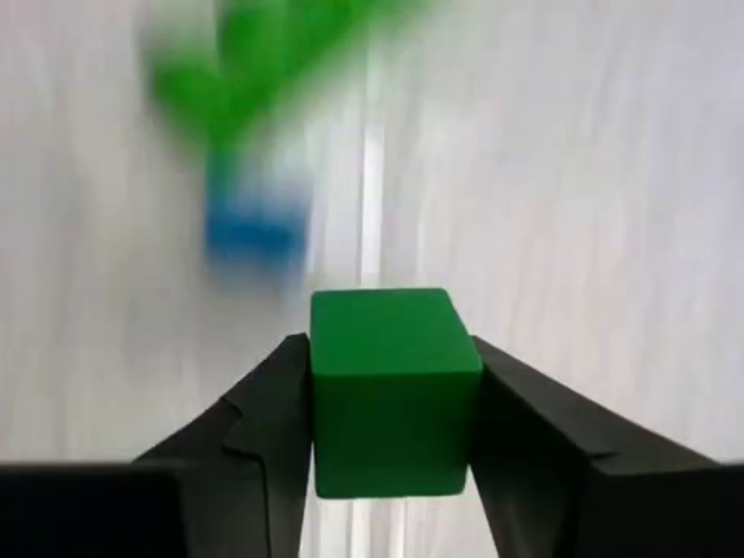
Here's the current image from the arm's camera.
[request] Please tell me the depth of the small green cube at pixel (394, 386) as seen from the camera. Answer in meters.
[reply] I'd say 0.086 m.
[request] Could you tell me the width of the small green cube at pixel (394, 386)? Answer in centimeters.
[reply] Close to 2.9 cm.
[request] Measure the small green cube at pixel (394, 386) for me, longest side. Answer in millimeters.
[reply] I'd put the small green cube at pixel (394, 386) at 41 mm.
